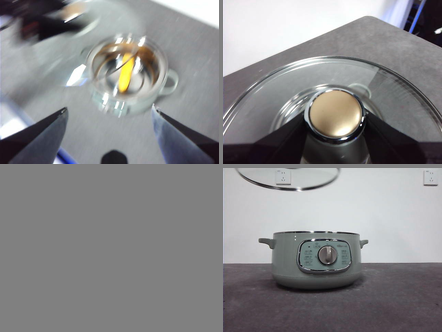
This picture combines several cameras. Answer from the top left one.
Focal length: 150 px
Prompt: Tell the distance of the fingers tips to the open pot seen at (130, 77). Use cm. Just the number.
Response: 37

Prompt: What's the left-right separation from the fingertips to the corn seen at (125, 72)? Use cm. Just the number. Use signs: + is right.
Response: 4

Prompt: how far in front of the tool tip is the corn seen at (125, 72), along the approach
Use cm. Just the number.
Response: 35

